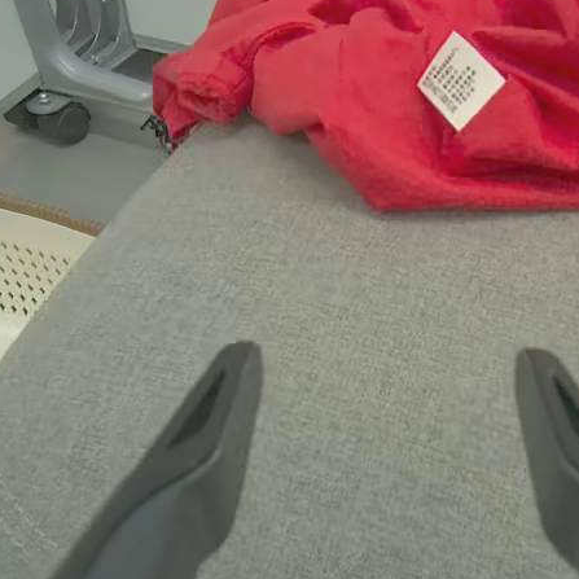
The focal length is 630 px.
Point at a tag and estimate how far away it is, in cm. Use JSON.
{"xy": [460, 79], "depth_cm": 23.8}
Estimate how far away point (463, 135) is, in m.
0.235
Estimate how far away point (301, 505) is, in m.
0.188
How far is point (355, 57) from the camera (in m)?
0.241
